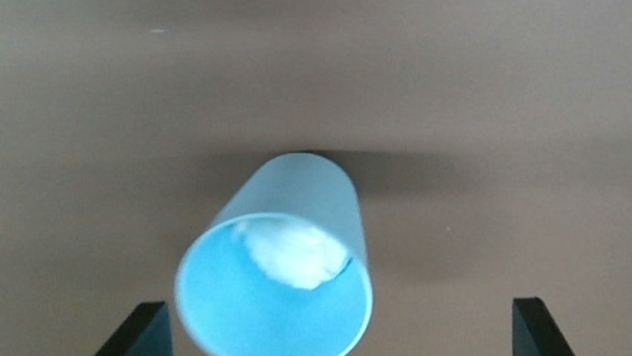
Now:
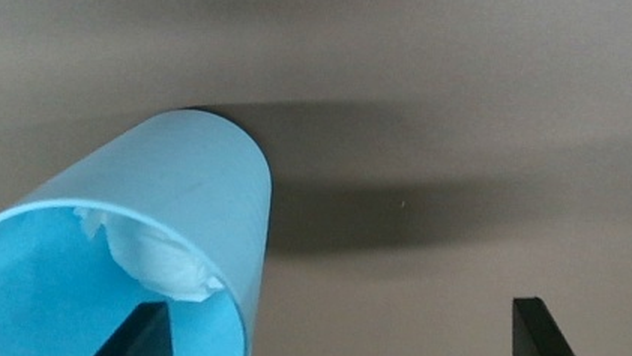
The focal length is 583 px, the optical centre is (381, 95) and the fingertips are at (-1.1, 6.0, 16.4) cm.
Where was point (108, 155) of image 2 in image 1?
[256, 186]
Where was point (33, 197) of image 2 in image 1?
[221, 219]
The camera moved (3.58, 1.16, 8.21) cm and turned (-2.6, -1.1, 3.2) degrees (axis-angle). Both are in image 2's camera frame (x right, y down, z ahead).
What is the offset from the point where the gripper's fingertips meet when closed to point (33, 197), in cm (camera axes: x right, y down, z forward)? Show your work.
Match in image 1: (221, 219)
Lens distortion: small
Corrected for the turn = (221, 219) rotated by (2.6, 1.1, -3.2) degrees = (241, 199)
Shift in x = 241 − 33 = 208 px
Pixels from centre = 241 − 381 = -140 px
Depth = (focal length × move right − pixels from centre × move ahead) ÷ shift = (583 × 3.58 − (-140) × 8.21) ÷ 208 = (2087.14 − (-1149.4)) ÷ 208 = 3236.54 ÷ 208 = 15.6 cm
Right of the camera = (x − centre x) × depth ÷ focal length = (33 − 381) × 15.6 ÷ 583 = -9.3 cm
Down from the camera = (y − centre y) × depth ÷ focal length = (197 − 95) × 15.6 ÷ 583 = 2.7 cm
Offset = (right, down, depth) − fingertips = (-9.3, 2.7, 15.6) − (-1.1, 6.0, 16.4) = (-8.2, -3.3, -0.8) cm
Is that point where the fingertips would close? no
